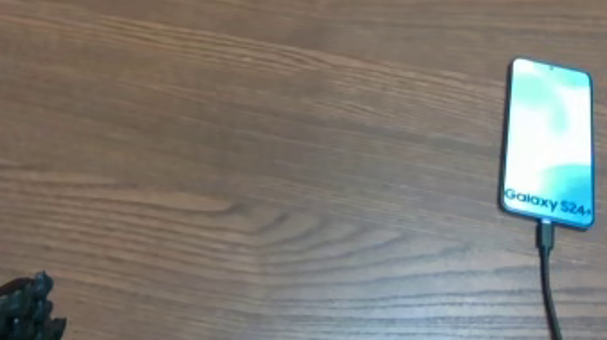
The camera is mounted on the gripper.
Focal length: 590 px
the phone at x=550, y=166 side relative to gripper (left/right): right
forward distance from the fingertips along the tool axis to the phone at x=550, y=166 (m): 0.343
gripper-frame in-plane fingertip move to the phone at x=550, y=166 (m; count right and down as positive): [0.180, 0.187]
